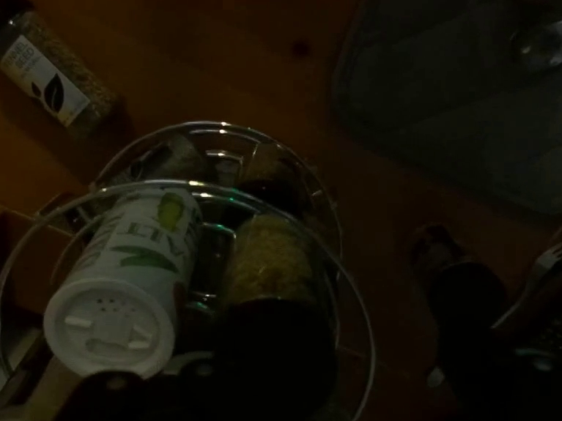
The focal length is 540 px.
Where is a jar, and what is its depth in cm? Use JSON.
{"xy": [9, 36], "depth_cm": 31.5}
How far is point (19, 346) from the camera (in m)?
0.453
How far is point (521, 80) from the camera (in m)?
0.344
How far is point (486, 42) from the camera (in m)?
0.335
